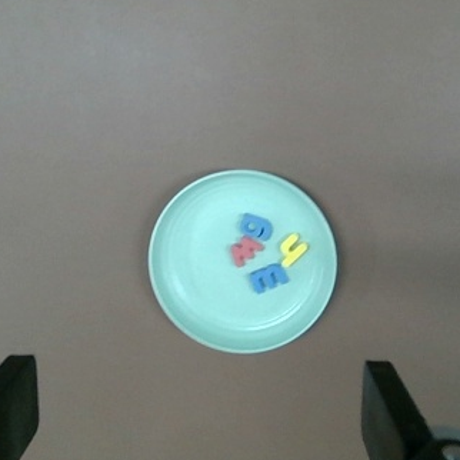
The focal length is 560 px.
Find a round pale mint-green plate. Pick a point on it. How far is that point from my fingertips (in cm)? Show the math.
Where the fingertips would meet: at (201, 388), depth ~ 16.4 cm
Round pale mint-green plate: at (207, 295), depth ~ 61.7 cm
Ahead = object depth - fingertip depth = 61.7 - 16.4 = 45.3 cm
Right of the fingertips ~ -2.1 cm
Down from the fingertips ~ 6.7 cm
Distance = sqrt(ahead**2 + right**2 + down**2) = sqrt(45.3**2 + (-2.1)**2 + 6.7**2) = 45.8 cm
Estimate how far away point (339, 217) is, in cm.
59.9
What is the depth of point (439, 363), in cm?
60.8
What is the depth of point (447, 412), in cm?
61.3
